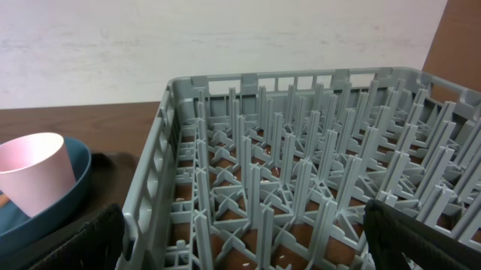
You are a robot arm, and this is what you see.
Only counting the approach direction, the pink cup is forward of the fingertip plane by 13.8 cm.
